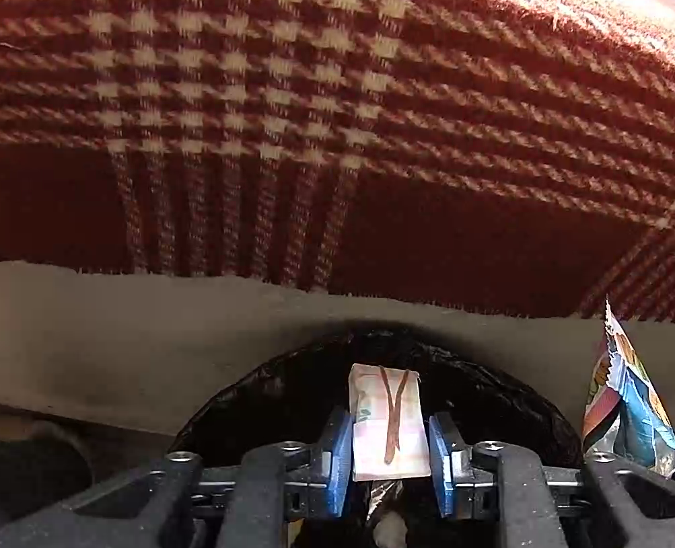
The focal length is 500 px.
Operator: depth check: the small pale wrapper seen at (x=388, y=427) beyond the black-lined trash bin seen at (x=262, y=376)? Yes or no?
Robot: No.
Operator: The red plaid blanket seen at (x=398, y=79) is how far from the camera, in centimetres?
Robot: 13.5 cm.
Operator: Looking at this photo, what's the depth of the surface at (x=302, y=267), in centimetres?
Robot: 21.0 cm.
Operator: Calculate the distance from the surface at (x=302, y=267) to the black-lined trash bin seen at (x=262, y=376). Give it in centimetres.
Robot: 13.5 cm.
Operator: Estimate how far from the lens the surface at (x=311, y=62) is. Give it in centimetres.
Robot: 13.0 cm.
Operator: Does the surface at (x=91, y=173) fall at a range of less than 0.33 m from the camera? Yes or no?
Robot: Yes.
